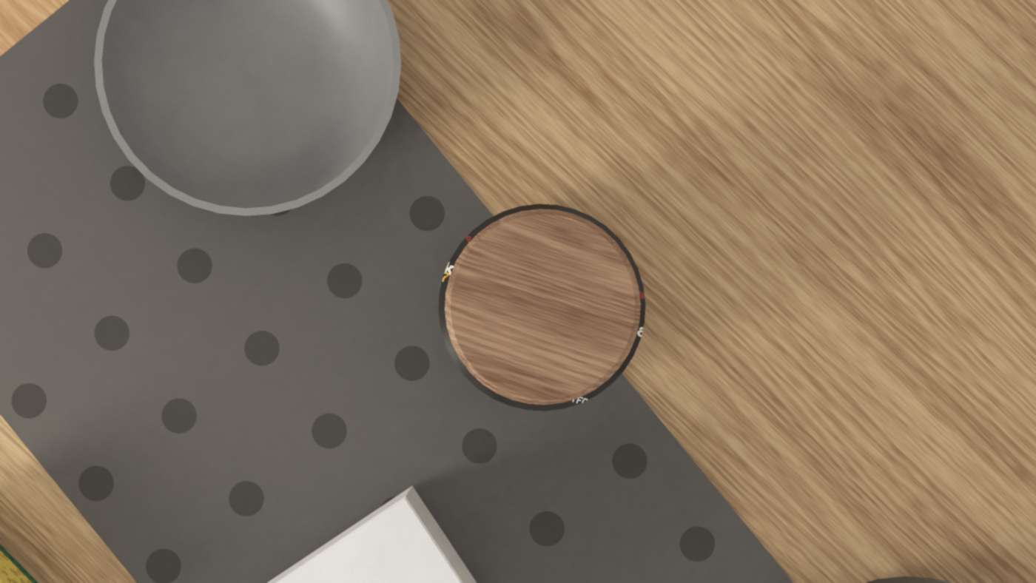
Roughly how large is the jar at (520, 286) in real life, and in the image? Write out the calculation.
Physical span ≈ 7.0 cm
Endpoints: (468, 234), (614, 380)
Span in pixels = sqrt((614 - 468)^2 + (380 - 234)^2) = 206 px
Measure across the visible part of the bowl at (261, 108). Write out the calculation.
Physical span ≈ 11.4 cm
Endpoints: (101, 108), (393, 108)
Span in pixels = 393 - 101 = 292 px
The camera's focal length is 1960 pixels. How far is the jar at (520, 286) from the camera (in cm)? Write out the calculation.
Depth = focal length * physical span / span in pixels = 1960 * 7.0 / 206 = 66.6 cm
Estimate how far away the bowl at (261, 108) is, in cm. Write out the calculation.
Depth = focal length * physical span / span in pixels = 1960 * 11.4 / 292 = 76.5 cm
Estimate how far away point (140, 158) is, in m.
0.766
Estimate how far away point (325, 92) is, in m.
0.795
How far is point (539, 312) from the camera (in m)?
0.668
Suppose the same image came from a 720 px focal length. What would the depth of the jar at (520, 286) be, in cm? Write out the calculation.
Depth = focal length * physical span / span in pixels = 720 * 7.0 / 206 = 24.5 cm
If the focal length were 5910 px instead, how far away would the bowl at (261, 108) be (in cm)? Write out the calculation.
Depth = focal length * physical span / span in pixels = 5910 * 11.4 / 292 = 230.7 cm
